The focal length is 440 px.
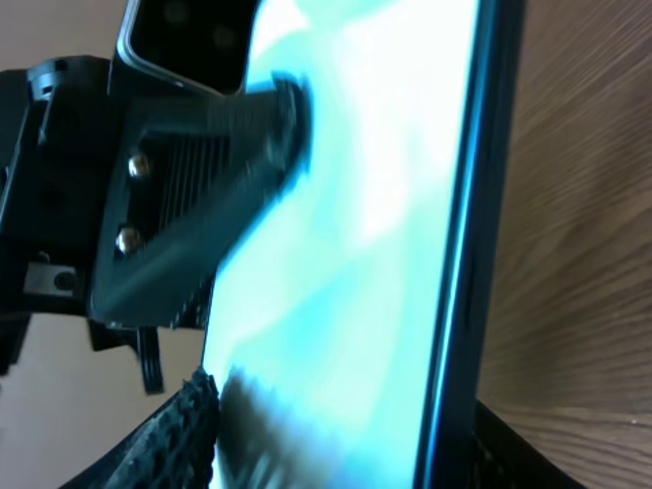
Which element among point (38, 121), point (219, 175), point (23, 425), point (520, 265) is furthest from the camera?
point (23, 425)

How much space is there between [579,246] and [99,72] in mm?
290

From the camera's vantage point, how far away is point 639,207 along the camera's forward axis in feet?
0.815

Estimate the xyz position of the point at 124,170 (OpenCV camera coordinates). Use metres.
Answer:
(-0.054, -0.020, 0.120)

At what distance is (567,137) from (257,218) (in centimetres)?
29.4

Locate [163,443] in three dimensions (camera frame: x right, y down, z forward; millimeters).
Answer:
(-24, 30, 67)

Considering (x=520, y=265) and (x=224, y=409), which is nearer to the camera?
(x=224, y=409)

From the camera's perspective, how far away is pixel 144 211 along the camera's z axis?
4.63 inches

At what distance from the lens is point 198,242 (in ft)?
0.325

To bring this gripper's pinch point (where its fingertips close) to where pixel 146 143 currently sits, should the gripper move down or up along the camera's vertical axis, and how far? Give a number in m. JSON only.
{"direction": "up", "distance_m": 0.061}

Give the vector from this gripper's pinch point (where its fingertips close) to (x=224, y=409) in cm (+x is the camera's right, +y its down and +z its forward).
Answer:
(-2.5, 0.1, 0.1)

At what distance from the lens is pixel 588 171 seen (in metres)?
0.287

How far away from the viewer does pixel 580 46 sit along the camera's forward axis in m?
0.303

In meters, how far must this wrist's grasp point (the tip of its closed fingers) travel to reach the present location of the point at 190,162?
0.066

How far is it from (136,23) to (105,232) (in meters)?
0.076

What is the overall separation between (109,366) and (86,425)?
0.101 m

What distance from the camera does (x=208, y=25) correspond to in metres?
0.156

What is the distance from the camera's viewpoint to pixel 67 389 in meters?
0.767

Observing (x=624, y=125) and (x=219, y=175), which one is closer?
(x=219, y=175)

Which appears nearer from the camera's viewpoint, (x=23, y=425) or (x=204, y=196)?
(x=204, y=196)

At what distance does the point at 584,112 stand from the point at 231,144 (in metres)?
0.291

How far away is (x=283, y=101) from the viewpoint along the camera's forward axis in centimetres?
8.6

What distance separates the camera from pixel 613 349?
10.13 inches

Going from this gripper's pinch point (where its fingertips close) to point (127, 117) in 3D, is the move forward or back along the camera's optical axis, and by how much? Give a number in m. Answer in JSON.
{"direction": "forward", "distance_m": 0.031}

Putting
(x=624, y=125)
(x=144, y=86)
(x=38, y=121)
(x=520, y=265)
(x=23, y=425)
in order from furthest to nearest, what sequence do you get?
(x=23, y=425), (x=520, y=265), (x=624, y=125), (x=144, y=86), (x=38, y=121)

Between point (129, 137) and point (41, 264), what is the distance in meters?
0.044

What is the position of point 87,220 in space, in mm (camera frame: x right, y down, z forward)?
(-68, -7, 128)
